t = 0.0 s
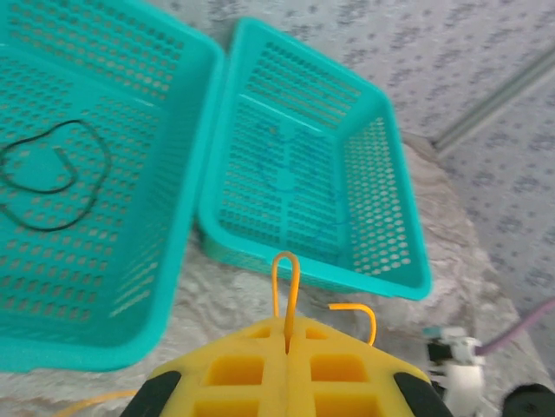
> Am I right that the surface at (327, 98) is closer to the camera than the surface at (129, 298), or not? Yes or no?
no
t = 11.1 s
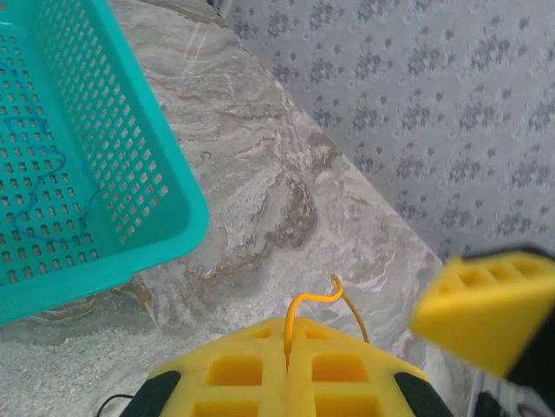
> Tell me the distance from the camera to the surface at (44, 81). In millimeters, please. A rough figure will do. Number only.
322
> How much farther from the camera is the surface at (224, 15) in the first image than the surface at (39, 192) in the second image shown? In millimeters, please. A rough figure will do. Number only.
180
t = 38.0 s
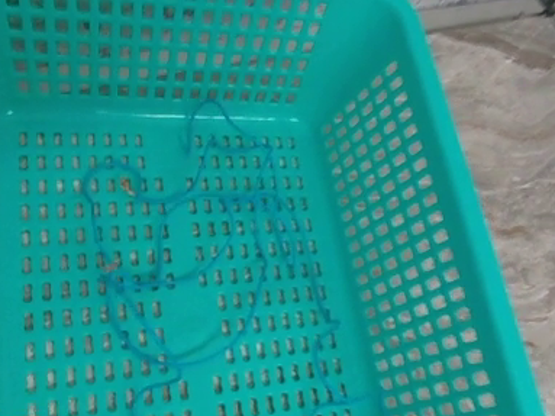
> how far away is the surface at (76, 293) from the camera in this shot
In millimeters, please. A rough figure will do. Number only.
308
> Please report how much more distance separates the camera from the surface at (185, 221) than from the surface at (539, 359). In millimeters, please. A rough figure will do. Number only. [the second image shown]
72
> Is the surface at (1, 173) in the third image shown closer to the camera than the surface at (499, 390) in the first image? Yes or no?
yes
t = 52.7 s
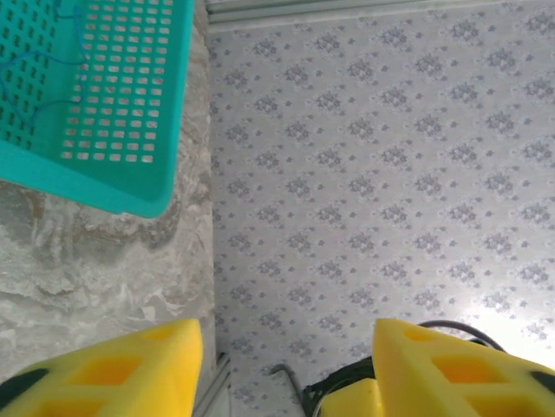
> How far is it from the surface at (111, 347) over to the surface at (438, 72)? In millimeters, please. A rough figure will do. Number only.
735
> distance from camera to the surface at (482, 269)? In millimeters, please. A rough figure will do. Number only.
662
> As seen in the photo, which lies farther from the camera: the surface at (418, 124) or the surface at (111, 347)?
surface at (418, 124)
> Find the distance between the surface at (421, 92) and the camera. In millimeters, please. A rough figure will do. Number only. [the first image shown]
675
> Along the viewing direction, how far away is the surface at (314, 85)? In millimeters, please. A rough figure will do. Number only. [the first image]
522
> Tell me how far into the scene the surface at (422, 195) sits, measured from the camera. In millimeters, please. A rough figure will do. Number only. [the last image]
673
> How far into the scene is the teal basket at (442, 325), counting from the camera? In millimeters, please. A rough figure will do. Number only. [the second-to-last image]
285
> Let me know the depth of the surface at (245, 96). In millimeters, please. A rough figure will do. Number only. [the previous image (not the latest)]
376
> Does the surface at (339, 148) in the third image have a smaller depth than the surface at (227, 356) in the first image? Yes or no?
no
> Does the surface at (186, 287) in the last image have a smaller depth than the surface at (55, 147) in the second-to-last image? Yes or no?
no
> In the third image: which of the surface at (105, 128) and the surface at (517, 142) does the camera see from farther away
surface at (517, 142)
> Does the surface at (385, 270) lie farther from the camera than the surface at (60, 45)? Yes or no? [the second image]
yes
